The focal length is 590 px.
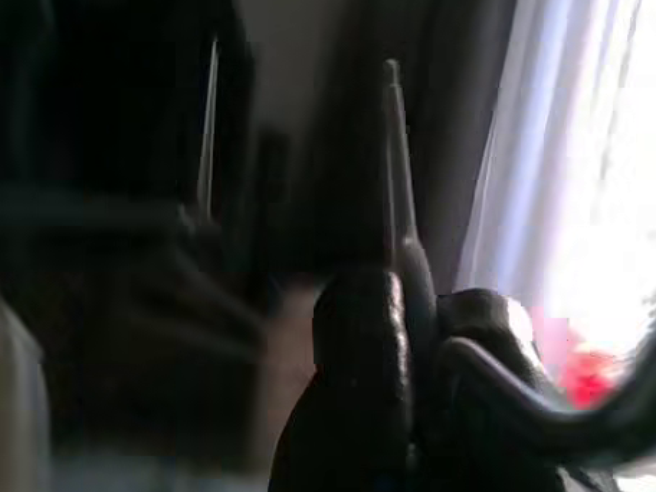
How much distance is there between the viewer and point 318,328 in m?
0.084

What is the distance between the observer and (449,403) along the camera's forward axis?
7.5 centimetres

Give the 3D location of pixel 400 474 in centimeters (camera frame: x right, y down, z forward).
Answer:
(0.9, 2.7, 6.8)

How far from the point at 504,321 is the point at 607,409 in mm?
26

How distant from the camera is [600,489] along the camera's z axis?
6.7 cm

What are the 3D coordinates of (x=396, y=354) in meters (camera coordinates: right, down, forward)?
(0.009, 0.014, 0.074)

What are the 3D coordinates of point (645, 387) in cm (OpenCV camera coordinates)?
(2.5, 1.1, 4.4)

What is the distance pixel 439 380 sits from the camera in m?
0.078

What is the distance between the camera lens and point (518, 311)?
0.287 feet

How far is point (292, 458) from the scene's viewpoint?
0.069 m

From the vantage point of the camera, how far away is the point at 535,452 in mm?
66

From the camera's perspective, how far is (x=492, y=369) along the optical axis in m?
0.071

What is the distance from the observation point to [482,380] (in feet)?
0.231
